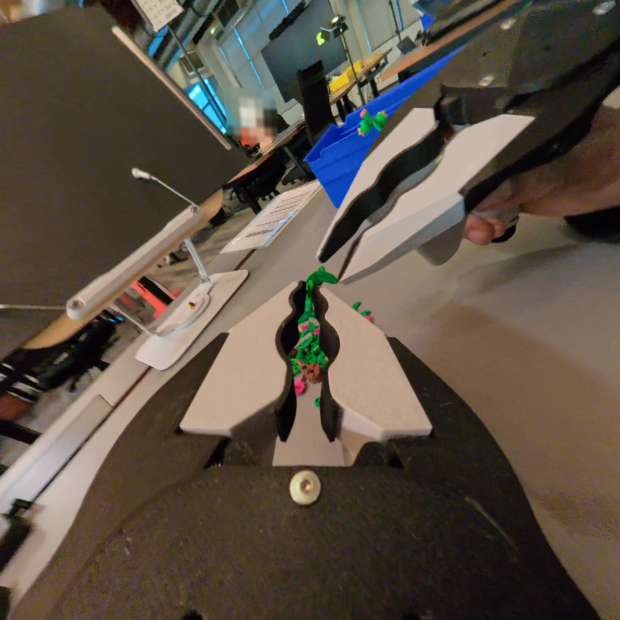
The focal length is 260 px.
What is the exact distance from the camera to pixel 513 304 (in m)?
0.19

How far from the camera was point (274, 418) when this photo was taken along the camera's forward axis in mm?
69

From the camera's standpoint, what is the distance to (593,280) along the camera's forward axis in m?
0.18

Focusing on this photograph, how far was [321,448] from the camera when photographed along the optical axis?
18.9 centimetres

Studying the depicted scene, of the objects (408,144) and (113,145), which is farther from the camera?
(113,145)

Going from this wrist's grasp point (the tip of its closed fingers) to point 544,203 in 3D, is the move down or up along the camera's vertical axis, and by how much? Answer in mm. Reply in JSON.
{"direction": "up", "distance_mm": 55}

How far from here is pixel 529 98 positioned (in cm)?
11.2

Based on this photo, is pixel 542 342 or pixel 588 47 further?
pixel 542 342

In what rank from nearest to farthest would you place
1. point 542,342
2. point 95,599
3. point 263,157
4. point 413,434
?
point 95,599 < point 413,434 < point 542,342 < point 263,157

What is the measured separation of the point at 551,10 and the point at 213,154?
1.339 ft

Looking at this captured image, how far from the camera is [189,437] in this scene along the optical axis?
2.48 inches

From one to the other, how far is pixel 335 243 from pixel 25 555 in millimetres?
434

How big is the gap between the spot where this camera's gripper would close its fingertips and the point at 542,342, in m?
0.15

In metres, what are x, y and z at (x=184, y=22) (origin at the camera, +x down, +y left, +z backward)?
(-5.227, 2.278, -4.723)

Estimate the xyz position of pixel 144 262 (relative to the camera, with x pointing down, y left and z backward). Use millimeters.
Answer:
(-63, 221, -347)

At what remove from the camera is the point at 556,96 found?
0.11 metres

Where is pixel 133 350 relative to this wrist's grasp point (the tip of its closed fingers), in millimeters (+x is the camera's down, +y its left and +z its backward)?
(95, 351, -364)

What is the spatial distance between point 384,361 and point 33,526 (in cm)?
45.4

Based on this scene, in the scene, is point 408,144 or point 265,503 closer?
point 265,503

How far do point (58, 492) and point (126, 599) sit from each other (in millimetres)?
428

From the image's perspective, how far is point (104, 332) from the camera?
5.920 feet

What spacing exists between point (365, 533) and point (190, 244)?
17.96 inches

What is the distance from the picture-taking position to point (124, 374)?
1.494ft

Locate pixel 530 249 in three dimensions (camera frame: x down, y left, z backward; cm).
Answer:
(-5.1, -18.5, -21.9)

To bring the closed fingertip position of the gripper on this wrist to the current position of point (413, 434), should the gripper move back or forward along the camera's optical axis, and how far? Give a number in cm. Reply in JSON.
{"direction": "back", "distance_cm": 8.9}

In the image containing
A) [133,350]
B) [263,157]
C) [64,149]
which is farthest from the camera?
[263,157]

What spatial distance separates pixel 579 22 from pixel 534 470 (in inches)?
7.93
